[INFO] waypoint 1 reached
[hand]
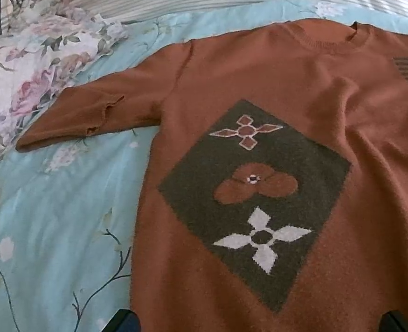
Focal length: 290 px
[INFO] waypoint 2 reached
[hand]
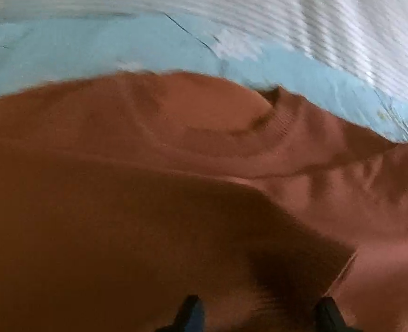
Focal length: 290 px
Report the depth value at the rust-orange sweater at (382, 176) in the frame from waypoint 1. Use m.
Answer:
Looks like 0.216 metres.
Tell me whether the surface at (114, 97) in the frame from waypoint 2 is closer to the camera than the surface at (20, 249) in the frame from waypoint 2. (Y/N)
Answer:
N
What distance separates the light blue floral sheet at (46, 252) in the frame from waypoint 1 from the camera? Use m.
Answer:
Its depth is about 0.260 metres.
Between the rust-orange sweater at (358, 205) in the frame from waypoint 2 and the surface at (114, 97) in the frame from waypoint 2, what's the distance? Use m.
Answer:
It comes to 0.219 metres.
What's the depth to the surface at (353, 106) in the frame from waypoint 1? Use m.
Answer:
About 0.293 metres.
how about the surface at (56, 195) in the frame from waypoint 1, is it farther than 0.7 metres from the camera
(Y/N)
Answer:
N
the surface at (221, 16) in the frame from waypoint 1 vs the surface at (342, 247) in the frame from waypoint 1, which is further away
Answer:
The surface at (221, 16) in the frame from waypoint 1 is more distant.
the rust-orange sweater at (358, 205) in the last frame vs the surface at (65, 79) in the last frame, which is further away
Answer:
The farther one is the surface at (65, 79) in the last frame.
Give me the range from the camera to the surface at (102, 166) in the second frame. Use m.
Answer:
About 0.184 metres from the camera.
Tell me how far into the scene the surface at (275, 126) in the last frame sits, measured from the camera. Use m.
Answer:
0.255 metres, roughly.
